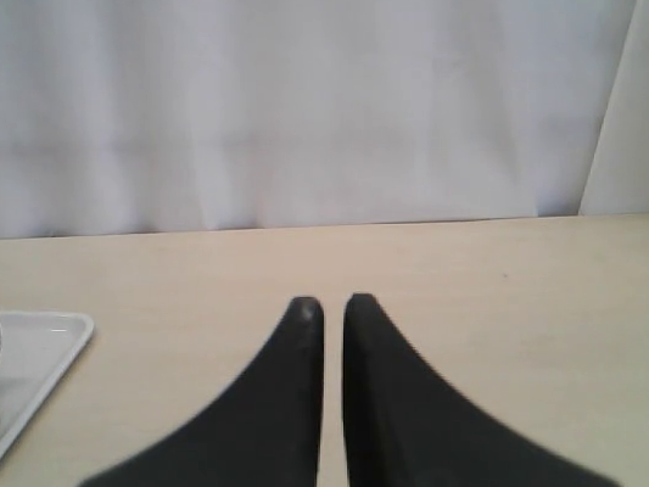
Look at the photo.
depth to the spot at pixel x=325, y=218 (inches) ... 28.6
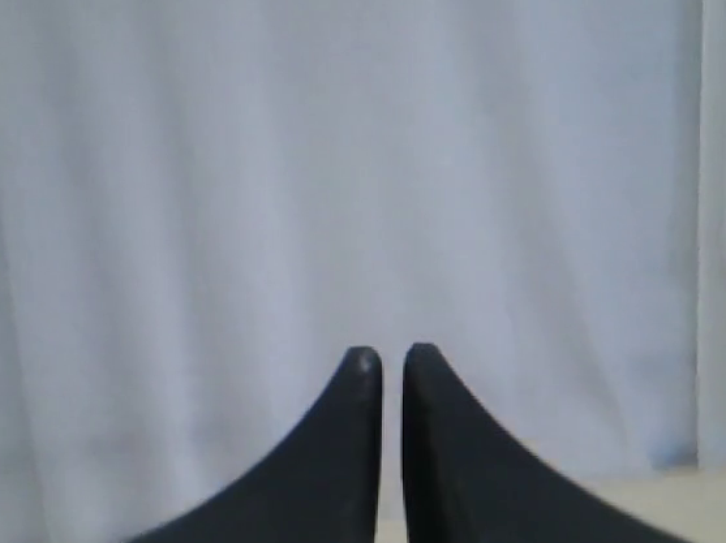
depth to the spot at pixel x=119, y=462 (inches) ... 28.3
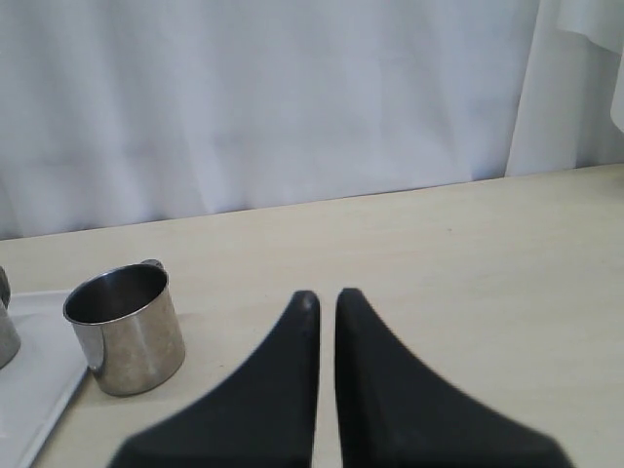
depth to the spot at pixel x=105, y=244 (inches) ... 26.3
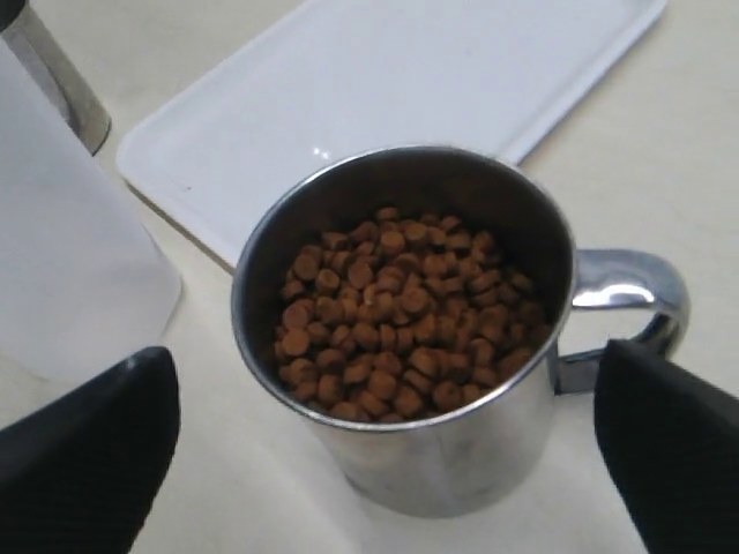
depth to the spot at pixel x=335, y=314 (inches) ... 6.1
